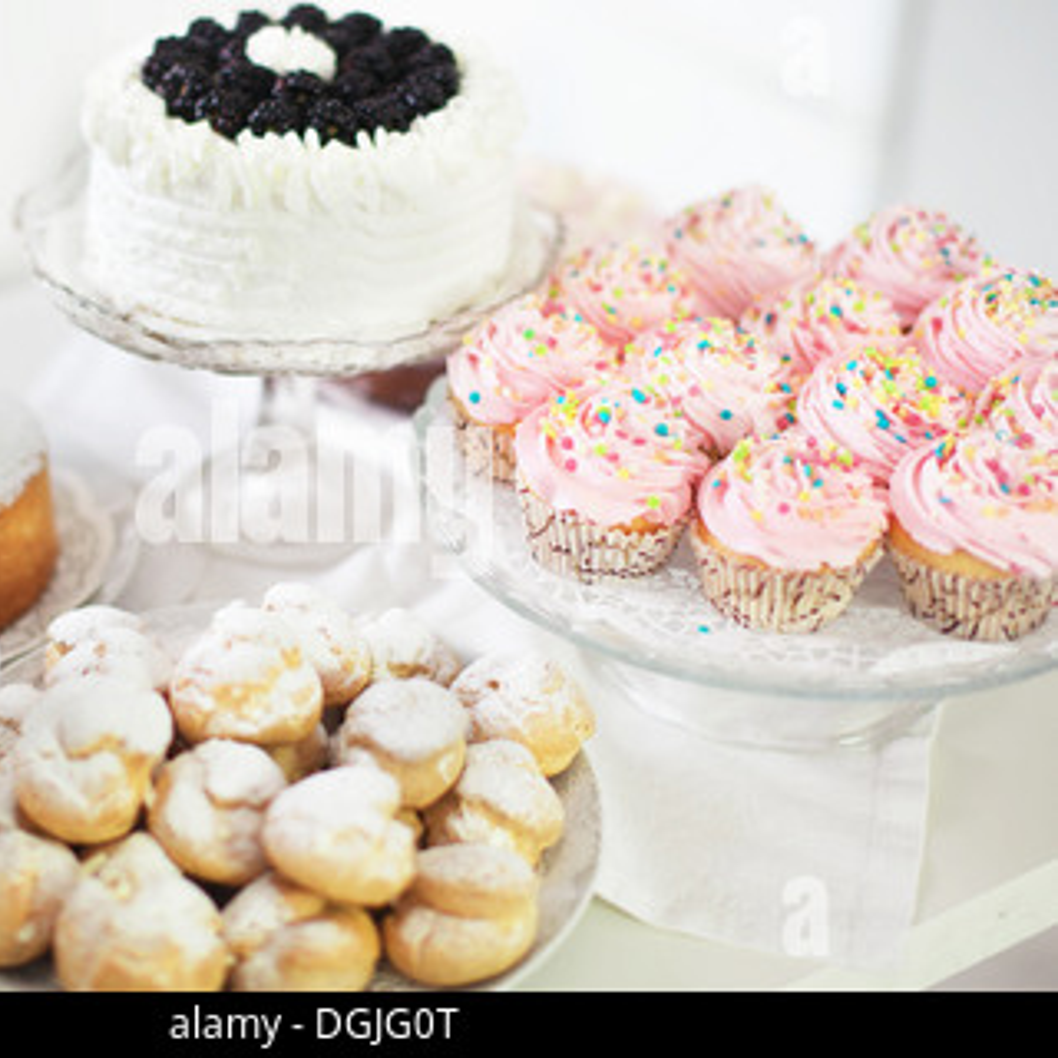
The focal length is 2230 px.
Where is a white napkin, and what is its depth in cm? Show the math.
Position in the image: (762, 834)
Edges: (600, 788), (917, 874)
Size in pixels = sqrt((917 - 600)^2 + (874 - 788)^2) = 328 px
Actual size ≈ 14.0 cm
Distance = focal length * actual size / size in pixels = 2230 * 14.0 / 328 = 95.2 cm
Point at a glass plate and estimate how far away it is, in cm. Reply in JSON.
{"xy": [557, 867], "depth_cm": 88.7}
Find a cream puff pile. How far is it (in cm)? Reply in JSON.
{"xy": [262, 805], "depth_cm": 85.5}
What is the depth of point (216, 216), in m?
1.039
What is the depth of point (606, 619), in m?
0.940
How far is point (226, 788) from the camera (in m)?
0.851
